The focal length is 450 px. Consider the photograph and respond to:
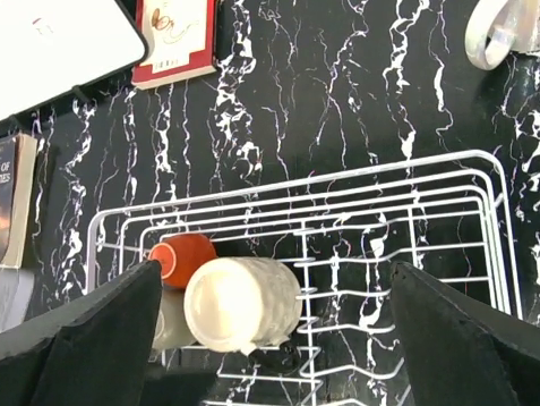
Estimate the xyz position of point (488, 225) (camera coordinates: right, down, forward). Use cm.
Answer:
(20.2, 2.0, 40.4)

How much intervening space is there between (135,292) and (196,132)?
48.1 centimetres

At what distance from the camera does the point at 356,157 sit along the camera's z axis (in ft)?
1.575

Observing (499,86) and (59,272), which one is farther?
(59,272)

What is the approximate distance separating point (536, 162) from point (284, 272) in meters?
0.256

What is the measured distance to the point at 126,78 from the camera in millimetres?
666

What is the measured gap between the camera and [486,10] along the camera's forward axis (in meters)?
0.342

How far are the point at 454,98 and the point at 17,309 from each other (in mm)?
676

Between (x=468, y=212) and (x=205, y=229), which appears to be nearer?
(x=468, y=212)

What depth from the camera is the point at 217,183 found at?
21.82 inches

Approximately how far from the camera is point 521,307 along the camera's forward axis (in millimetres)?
382

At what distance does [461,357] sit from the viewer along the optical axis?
0.294 feet

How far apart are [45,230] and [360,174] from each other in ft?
1.627

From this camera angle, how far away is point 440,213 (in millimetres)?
428

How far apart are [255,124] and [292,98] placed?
55 mm

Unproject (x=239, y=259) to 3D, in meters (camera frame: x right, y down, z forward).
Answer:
(-0.028, 0.051, 0.403)

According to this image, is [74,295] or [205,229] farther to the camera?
[74,295]

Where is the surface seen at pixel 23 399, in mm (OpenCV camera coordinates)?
(-40, 32, 70)

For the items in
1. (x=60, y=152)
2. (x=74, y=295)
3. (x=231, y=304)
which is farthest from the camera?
(x=60, y=152)

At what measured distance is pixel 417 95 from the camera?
463 millimetres

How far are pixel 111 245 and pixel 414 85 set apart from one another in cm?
43.9

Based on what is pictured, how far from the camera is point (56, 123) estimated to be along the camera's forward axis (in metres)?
0.721

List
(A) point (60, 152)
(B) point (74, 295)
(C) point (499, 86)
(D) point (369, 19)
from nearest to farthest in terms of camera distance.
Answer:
(C) point (499, 86) → (D) point (369, 19) → (B) point (74, 295) → (A) point (60, 152)
